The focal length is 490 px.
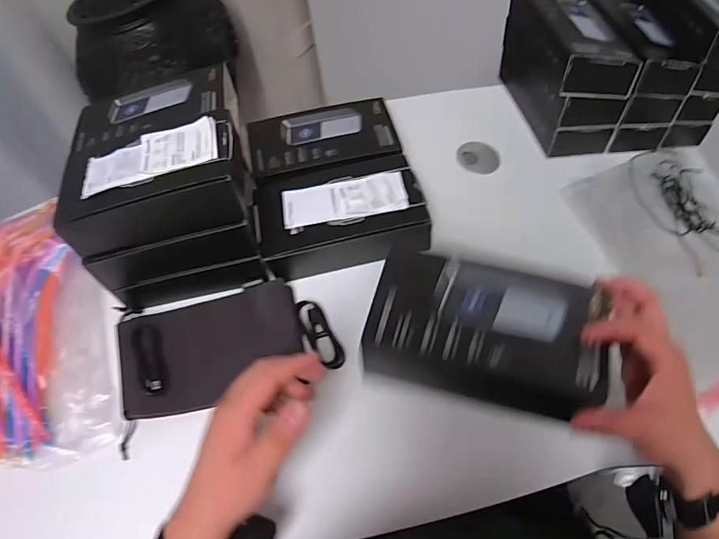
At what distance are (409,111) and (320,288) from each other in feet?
1.015

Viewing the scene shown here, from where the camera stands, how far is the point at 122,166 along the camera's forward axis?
407mm

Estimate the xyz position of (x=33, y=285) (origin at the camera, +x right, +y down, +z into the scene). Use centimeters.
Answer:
(-41.0, 0.6, 52.0)

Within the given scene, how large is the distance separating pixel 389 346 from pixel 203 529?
194mm

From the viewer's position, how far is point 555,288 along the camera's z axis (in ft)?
1.159

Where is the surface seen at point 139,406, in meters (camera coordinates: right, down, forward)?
(-0.229, 0.139, 0.457)

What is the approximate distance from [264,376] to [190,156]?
8.05 inches

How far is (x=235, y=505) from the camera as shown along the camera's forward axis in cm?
31.1

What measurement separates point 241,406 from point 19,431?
13.56 inches

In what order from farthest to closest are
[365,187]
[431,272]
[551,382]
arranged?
[365,187] → [431,272] → [551,382]

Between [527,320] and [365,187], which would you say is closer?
[527,320]

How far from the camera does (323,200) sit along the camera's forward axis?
20.65 inches

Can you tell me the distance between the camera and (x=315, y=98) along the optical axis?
5.181ft

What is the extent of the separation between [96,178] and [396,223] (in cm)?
30.4

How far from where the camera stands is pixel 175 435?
18.53 inches

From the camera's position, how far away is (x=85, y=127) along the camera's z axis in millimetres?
472

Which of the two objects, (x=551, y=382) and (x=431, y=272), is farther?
(x=431, y=272)

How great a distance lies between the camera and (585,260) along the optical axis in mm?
542

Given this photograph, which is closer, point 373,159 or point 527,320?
point 527,320

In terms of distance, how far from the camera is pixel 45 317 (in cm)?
51.4

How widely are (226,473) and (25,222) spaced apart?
46.6cm

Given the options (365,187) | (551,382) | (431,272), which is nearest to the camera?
(551,382)

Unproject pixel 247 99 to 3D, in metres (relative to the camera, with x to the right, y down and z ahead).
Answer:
(-0.314, -0.507, 1.347)
